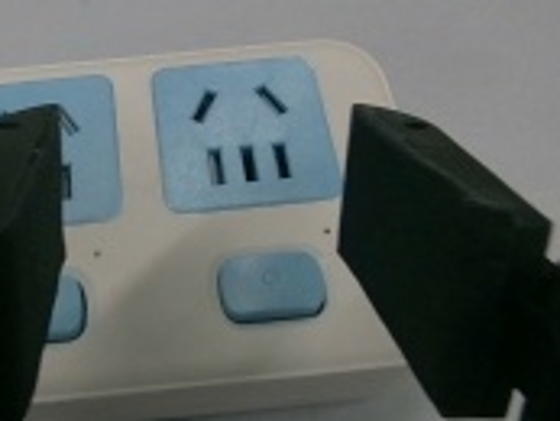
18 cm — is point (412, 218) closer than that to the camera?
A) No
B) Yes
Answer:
B) Yes
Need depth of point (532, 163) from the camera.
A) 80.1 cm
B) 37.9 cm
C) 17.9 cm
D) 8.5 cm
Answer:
C) 17.9 cm
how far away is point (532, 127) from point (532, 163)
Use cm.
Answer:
1.0 cm
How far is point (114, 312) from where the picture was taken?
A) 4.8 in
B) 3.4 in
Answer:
A) 4.8 in
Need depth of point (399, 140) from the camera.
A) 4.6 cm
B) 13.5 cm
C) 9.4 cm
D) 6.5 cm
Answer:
C) 9.4 cm
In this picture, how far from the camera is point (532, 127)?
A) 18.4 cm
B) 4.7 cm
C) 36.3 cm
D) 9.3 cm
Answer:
A) 18.4 cm
